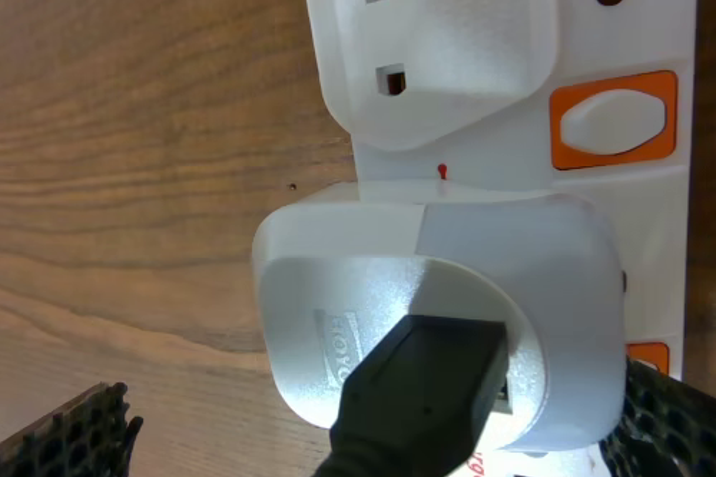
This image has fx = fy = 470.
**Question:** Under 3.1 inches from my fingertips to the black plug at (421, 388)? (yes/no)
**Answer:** yes

